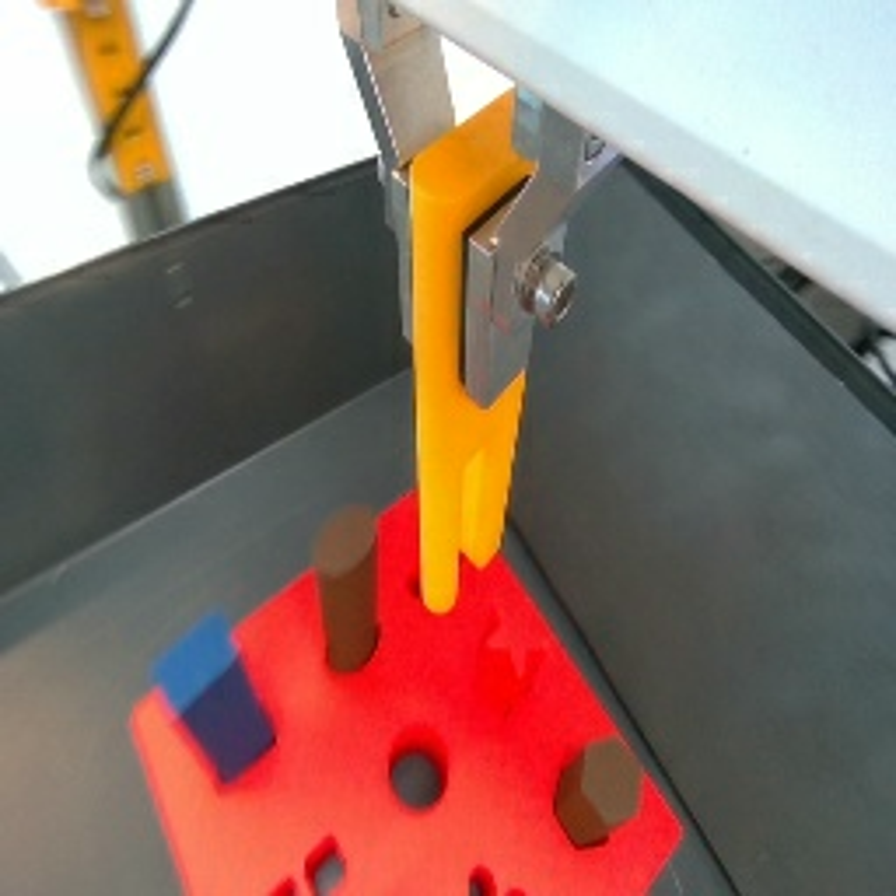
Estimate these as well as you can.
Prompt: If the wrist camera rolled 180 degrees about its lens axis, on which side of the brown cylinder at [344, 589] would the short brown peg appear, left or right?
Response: left

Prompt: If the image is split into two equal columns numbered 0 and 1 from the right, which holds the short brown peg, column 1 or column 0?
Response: column 0

